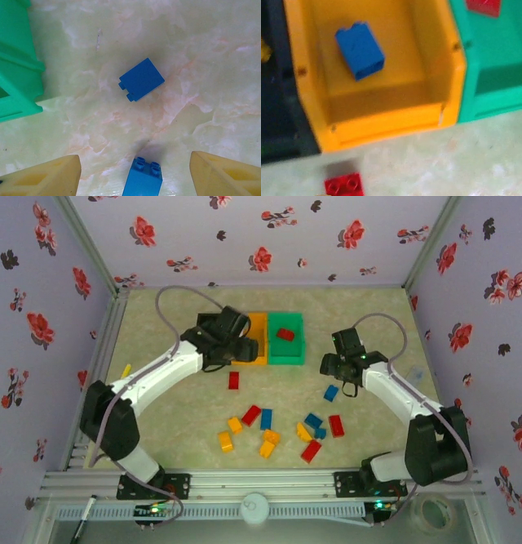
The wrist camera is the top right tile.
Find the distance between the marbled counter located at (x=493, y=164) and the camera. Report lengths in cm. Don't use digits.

Twenty-six centimetres

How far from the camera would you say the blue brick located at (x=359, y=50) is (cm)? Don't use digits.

Twenty-three centimetres

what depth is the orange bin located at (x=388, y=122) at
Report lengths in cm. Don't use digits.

Twenty-two centimetres

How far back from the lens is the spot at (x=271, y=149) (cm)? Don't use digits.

Twenty-one centimetres

